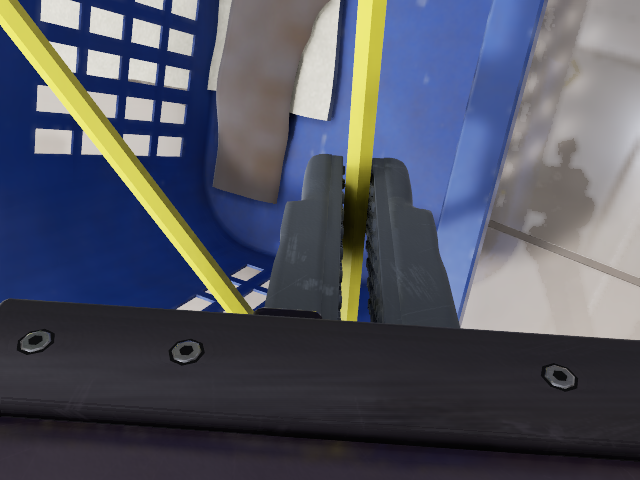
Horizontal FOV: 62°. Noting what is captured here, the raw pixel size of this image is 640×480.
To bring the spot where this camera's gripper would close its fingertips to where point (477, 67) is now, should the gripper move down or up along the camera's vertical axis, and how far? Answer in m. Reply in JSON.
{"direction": "up", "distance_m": 0.051}

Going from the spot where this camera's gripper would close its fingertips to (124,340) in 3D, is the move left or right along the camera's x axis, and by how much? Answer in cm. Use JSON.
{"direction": "left", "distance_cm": 3.8}

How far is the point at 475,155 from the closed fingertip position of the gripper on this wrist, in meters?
0.074

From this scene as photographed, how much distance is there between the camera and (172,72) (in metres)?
0.580

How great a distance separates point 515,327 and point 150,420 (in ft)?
1.526

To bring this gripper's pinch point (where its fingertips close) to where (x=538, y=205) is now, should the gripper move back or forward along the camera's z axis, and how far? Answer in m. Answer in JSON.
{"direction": "forward", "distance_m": 0.294}

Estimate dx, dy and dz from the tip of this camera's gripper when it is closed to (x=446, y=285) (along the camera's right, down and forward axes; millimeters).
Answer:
(15, 26, -56)

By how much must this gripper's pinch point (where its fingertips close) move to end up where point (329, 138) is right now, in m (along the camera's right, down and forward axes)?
(-0.001, -0.084, 0.360)

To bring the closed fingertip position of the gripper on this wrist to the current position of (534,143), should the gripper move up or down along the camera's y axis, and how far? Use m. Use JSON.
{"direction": "up", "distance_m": 0.065}

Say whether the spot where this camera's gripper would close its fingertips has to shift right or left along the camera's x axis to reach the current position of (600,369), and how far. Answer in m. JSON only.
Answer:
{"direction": "right", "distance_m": 0.028}

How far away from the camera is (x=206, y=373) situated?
0.069 metres

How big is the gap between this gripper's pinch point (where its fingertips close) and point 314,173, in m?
0.021

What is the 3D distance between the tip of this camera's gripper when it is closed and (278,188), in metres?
0.393

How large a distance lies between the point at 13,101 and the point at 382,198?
0.377 m

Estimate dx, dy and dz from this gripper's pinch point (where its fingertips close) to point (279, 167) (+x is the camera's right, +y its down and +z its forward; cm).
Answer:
(-5.2, -5.8, 38.1)

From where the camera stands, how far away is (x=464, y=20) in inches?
17.90

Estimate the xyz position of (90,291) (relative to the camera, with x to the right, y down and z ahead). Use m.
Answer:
(-0.194, 0.044, 0.447)

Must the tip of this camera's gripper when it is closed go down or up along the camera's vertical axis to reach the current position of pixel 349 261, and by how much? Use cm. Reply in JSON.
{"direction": "down", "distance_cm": 2.3}

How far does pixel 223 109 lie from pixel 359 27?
1.448ft

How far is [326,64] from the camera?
0.501 meters
